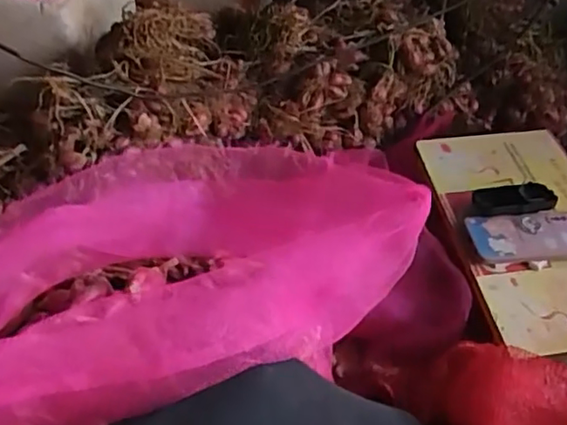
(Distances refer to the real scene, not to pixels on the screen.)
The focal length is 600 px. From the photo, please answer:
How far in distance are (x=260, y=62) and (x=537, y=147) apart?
497mm

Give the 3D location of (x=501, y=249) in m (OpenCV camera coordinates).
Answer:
(0.292, 0.048, 0.812)

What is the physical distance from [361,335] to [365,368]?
0.191 feet

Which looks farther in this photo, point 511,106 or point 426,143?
point 511,106

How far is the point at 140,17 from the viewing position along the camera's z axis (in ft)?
3.445

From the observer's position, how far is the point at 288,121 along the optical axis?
1.044m

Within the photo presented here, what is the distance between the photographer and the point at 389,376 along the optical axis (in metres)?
0.798

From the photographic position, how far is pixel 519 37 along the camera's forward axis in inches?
45.55

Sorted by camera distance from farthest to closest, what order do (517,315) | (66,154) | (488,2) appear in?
(488,2) > (66,154) > (517,315)

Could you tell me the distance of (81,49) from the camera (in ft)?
3.867

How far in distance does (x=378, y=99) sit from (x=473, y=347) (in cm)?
46.5

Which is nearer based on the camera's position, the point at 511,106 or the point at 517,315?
the point at 517,315

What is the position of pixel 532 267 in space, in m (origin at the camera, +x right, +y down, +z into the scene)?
(0.334, 0.073, 0.812)

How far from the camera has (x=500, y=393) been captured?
2.053ft

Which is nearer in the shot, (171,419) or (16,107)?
(171,419)

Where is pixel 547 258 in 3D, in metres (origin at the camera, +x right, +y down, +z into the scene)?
(0.356, 0.061, 0.817)

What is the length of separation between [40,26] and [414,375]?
36.95 inches

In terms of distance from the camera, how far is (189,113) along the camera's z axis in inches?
37.56

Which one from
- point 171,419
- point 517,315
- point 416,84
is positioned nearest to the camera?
point 171,419

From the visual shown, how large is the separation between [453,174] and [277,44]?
37.3 cm

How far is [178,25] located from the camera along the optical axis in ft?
3.550

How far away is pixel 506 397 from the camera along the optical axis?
0.624m

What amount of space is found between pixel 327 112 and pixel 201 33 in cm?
28.3
